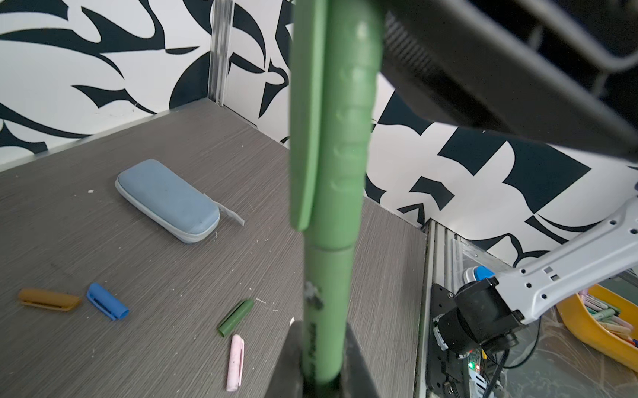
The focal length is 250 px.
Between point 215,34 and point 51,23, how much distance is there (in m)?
0.35

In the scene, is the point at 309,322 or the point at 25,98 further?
the point at 25,98

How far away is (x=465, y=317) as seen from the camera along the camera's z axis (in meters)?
0.39

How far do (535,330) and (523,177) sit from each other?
12.65 inches

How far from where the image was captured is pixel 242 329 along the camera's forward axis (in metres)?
0.36

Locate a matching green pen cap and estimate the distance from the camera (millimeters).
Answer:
(236, 318), 354 millimeters

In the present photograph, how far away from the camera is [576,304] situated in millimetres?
586

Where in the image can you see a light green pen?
(328,290)

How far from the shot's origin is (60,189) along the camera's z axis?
0.39 meters

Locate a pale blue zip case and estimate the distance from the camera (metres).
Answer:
[167,200], 0.405 metres

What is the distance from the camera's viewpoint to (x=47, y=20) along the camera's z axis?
37.4 cm

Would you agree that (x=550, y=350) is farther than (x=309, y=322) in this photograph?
Yes

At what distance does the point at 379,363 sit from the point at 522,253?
20.78 inches

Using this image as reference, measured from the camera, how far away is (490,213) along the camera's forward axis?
0.64 metres

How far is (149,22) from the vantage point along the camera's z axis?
50.6cm

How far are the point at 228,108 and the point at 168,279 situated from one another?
578 millimetres

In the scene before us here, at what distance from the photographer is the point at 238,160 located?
0.59 meters

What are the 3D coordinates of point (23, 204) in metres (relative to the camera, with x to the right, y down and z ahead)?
(-0.431, 0.007, 0.360)

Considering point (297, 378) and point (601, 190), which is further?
point (601, 190)

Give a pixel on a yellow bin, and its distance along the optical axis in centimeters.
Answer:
(608, 329), 59.9 centimeters

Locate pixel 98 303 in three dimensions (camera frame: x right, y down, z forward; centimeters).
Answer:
(-27.8, 12.3, 31.3)
